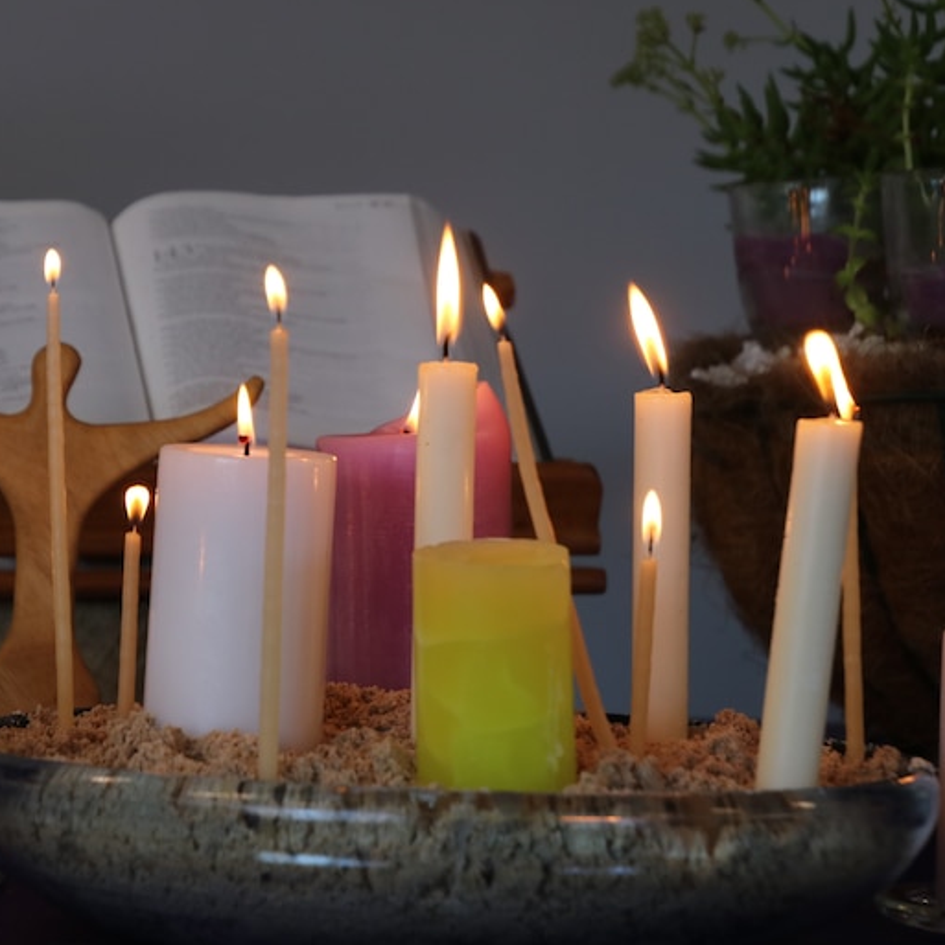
depth reading for the carved wooden cross figure at (30, 492) (inches): 43.4
depth reading for the white pillar candle at (807, 583) (inches): 32.1
depth order the tall thin taper candle at (275, 529) vs the spot at pixel (21, 476) - farther: spot at pixel (21, 476)
the open book at (115, 306) depth estimate (inches): 59.8
the spot at pixel (115, 443) compared to the small white candle at (56, 496), nearer: small white candle at (56, 496)
the spot at pixel (774, 374) distance from viewpoint (inches): 48.1
distance between the tall thin taper candle at (275, 529) and the white pillar candle at (807, 583) (inches): 6.1
the spot at pixel (356, 264) z-depth (inches): 62.2
